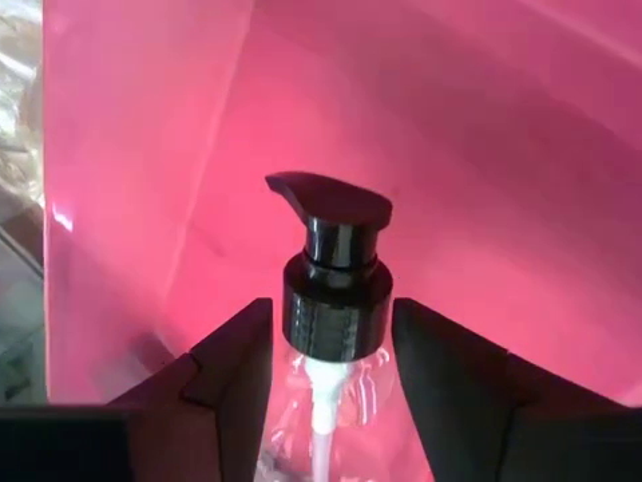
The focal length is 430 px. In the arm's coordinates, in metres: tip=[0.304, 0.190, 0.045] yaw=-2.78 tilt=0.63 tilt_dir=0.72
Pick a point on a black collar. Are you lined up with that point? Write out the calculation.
Black collar: at (333, 311)
Where the gripper would land if lowered straight down: (335, 320)
Offset right in the picture: about 0.004 m
Offset up in the picture: about 0.011 m
Picture right, in the arm's axes = (cos(yaw), sin(yaw)) = (cos(-2.78), sin(-2.78)) = (-0.935, -0.354)
Picture up, in the arm's axes = (-sin(yaw), cos(yaw)) = (0.354, -0.935)
Move = offset right * picture right + offset up * picture up = 0.004 * (-0.935, -0.354) + 0.011 * (0.354, -0.935) = (0.000, -0.012) m
New position = tip + move = (0.304, 0.190) + (0.000, -0.012) = (0.304, 0.178) m
Length of the move = sqrt(0.000^2 + (-0.012)^2) = 0.012 m
Lined up (within 0.02 m)? 0.012 < 0.02, so yes
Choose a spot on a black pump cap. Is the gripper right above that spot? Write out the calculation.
Black pump cap: at (333, 269)
Where the gripper would land if lowered straight down: (335, 320)
Offset right in the picture: about 0.000 m
Offset up in the picture: about 0.018 m
Picture right, in the arm's axes = (cos(yaw), sin(yaw)) = (cos(-2.78), sin(-2.78)) = (-0.935, -0.354)
Picture up, in the arm's axes = (-sin(yaw), cos(yaw)) = (0.354, -0.935)
Move = offset right * picture right + offset up * picture up = 0.000 * (-0.935, -0.354) + 0.018 * (0.354, -0.935) = (0.006, -0.017) m
New position = tip + move = (0.304, 0.190) + (0.006, -0.017) = (0.310, 0.173) m
Length of the move = sqrt(0.006^2 + (-0.017)^2) = 0.018 m
Lined up (within 0.02 m)? 0.018 < 0.02, so yes
